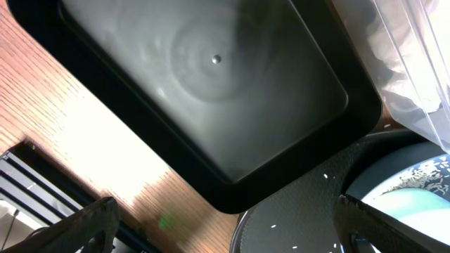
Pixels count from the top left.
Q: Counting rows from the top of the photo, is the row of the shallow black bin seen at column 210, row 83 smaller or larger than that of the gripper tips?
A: smaller
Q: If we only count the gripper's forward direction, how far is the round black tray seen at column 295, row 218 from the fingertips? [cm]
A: 14.3 cm
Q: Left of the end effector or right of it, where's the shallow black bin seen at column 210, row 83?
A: left
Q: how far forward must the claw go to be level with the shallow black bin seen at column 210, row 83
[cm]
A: 15.6 cm
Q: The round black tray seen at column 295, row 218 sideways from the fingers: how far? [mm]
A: right: 90 mm
